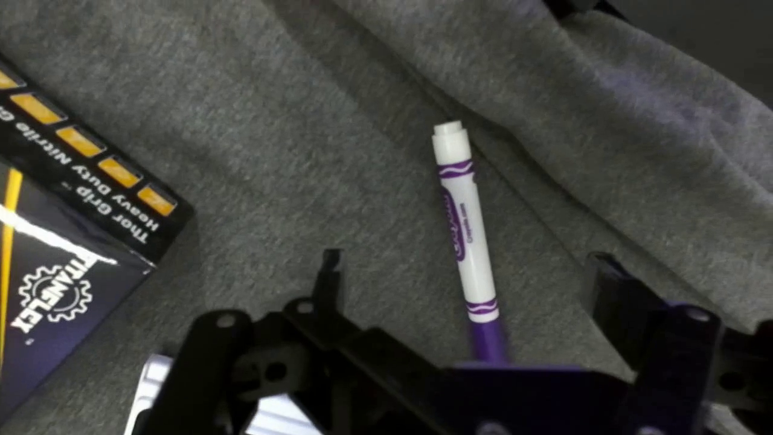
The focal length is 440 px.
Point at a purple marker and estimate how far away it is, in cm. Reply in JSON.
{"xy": [472, 248], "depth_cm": 20.3}
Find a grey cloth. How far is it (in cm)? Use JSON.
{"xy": [271, 150], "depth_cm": 19.7}
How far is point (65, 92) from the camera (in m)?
0.187
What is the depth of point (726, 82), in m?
0.193
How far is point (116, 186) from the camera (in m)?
0.170
